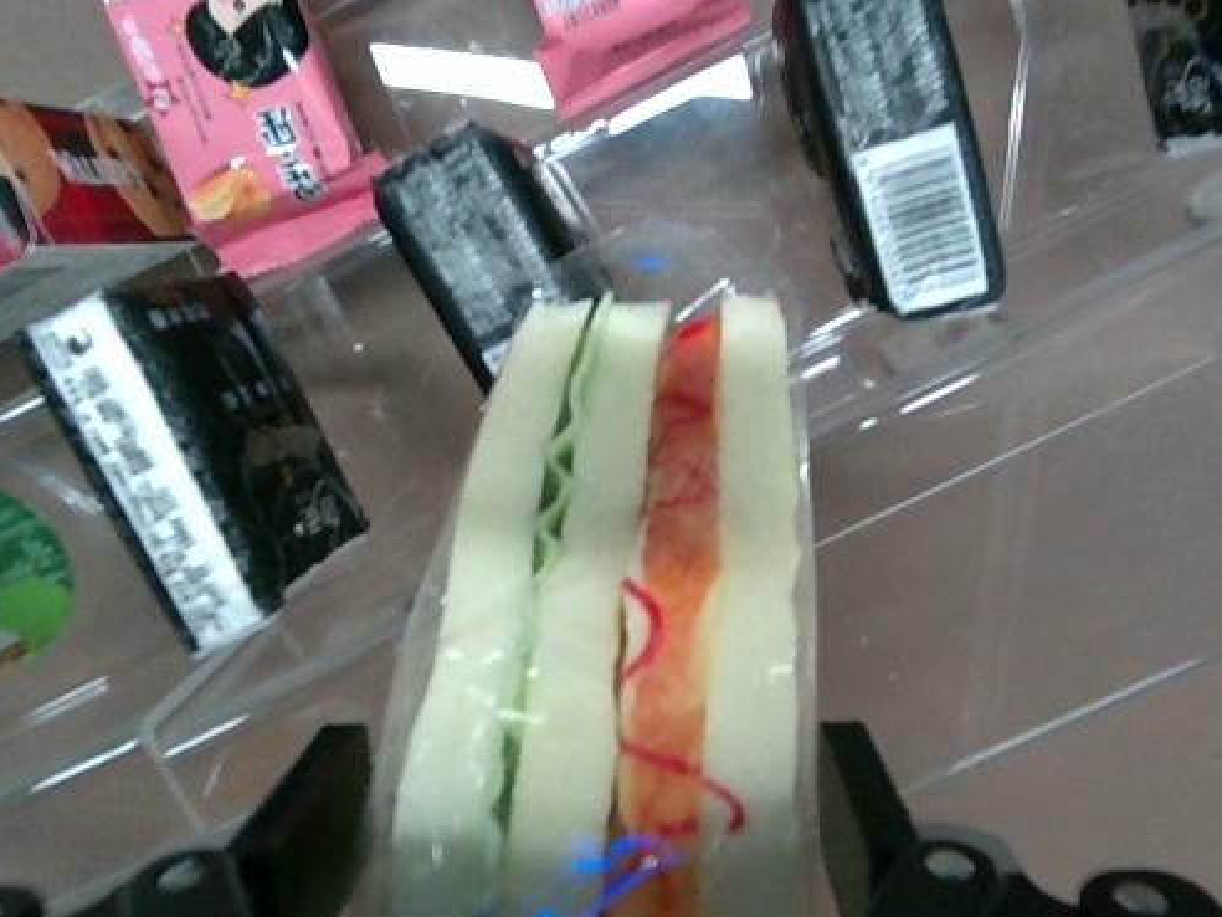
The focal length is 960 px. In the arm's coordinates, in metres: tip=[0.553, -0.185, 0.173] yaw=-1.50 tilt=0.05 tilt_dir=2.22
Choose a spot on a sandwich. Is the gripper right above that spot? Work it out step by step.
Sandwich: at (612, 620)
Spot straight below the gripper: (601, 747)
Gap right in the image ~ 0.004 m
Gap up in the image ~ 0.028 m
Image right, in the arm's axes = (cos(yaw), sin(yaw)) = (cos(-1.50), sin(-1.50)) = (0.071, -0.997)
Image up, in the arm's axes = (-sin(yaw), cos(yaw)) = (0.997, 0.071)
Move = gap right * image right + gap up * image up = 0.004 * (0.071, -0.997) + 0.028 * (0.997, 0.071) = (0.028, -0.002) m
Goal = tip + move = (0.553, -0.185) + (0.028, -0.002) = (0.581, -0.187) m
Distance to move = sqrt(0.028**2 + (-0.002)**2) = 0.028 m
Lined up (within 0.02 m)? 0.028 >= 0.02, so no
